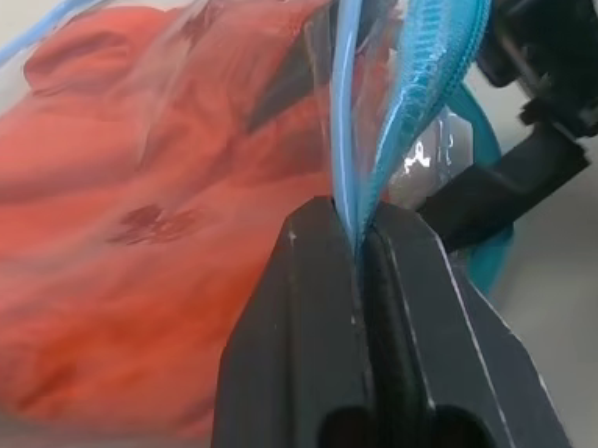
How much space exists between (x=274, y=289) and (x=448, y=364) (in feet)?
0.07

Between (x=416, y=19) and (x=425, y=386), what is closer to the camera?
(x=425, y=386)

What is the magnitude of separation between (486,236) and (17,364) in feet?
0.45

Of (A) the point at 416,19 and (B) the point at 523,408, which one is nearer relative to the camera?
(B) the point at 523,408

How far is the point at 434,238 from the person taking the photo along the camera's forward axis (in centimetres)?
7.7

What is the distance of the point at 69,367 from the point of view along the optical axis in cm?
15.7

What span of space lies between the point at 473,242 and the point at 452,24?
0.10 metres

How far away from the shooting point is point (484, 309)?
0.07 meters

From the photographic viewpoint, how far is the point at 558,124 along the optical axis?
7.14 inches

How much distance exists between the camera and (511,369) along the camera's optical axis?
0.207 feet

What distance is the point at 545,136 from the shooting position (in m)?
0.18

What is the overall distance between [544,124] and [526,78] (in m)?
0.02

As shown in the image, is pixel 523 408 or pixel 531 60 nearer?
pixel 523 408

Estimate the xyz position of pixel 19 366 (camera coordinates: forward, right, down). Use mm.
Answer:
(157, -71, 36)

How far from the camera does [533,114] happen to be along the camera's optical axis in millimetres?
186

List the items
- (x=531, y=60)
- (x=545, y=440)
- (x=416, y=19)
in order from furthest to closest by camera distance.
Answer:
(x=531, y=60)
(x=416, y=19)
(x=545, y=440)

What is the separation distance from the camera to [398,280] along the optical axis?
0.07 metres

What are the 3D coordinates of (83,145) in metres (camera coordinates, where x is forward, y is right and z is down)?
(0.191, -0.068, -0.025)

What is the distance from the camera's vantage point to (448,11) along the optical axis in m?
0.10

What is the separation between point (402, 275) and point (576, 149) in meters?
0.14

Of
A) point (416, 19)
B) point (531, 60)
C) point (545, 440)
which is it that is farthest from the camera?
point (531, 60)

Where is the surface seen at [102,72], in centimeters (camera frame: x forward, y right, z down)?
(21.9, -7.2, -5.5)
